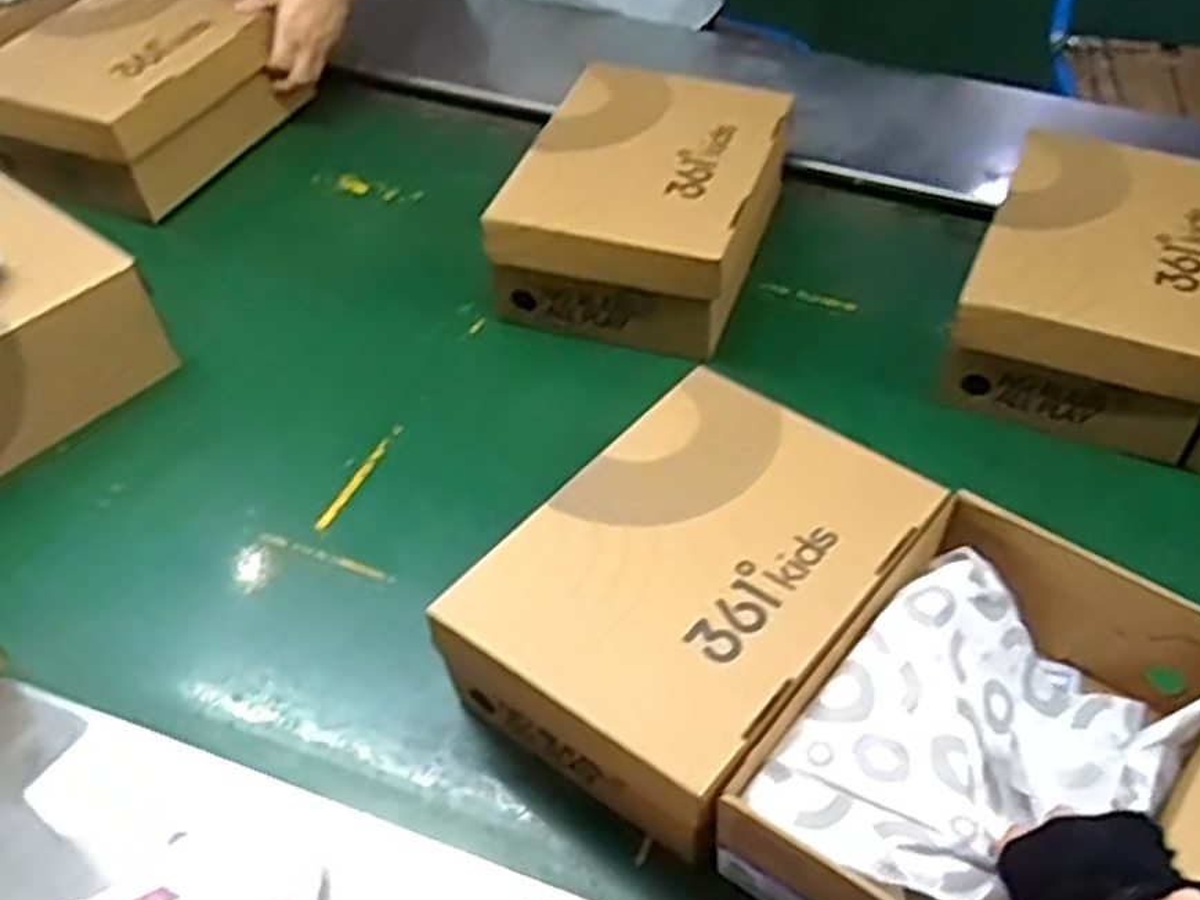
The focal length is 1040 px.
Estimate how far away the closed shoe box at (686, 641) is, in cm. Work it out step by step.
Endpoints: (785, 407), (540, 761)
True size ~ 28.9 cm
Size in pixels = sqrt((785 - 540)**2 + (761 - 407)**2) = 431 px
Depth = focal length * true size / size in pixels = 1040 * 28.9 / 431 = 69.7 cm
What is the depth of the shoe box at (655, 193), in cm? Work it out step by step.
Endpoints: (498, 191), (761, 244)
True size ~ 25.2 cm
Size in pixels = sqrt((761 - 498)**2 + (244 - 191)**2) = 268 px
Depth = focal length * true size / size in pixels = 1040 * 25.2 / 268 = 97.8 cm
